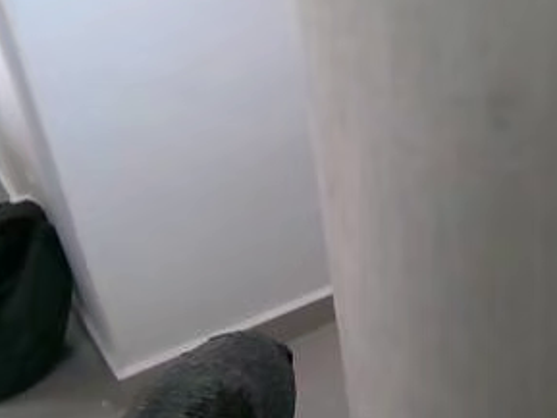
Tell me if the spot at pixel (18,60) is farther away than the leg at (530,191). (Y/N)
Y.

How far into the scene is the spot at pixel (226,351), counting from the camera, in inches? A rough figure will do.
4 in.

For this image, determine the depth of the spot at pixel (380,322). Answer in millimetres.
63 mm.

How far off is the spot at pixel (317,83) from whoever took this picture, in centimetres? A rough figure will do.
6 cm.

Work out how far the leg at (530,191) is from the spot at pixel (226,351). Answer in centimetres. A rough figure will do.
5 cm.

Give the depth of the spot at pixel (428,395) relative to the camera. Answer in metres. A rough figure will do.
0.06 m.

